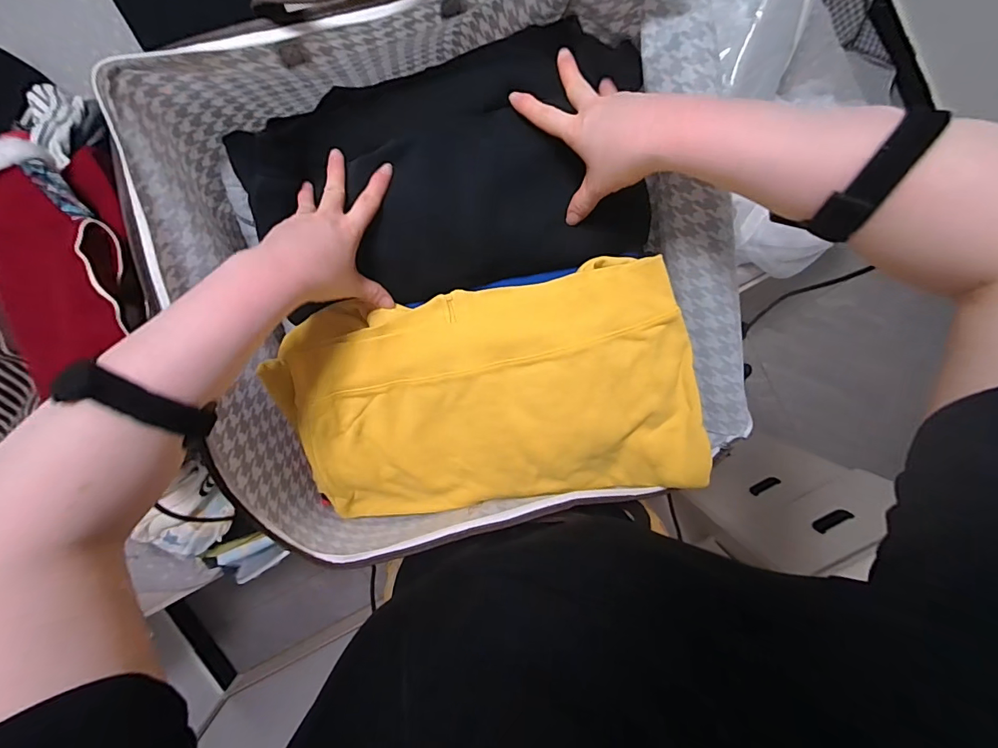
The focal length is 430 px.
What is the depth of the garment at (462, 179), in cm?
41.2
